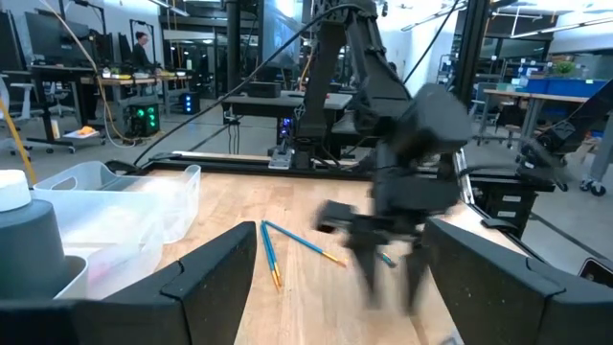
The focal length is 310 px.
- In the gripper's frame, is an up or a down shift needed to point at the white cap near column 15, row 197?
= down
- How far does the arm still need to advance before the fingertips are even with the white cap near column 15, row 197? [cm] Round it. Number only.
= 10
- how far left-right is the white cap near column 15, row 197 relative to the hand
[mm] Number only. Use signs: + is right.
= -215
